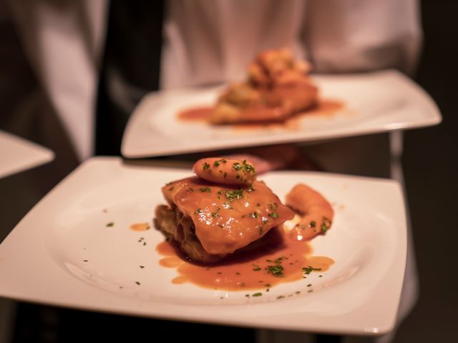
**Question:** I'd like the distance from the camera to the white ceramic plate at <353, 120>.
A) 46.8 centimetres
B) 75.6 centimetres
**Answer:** B

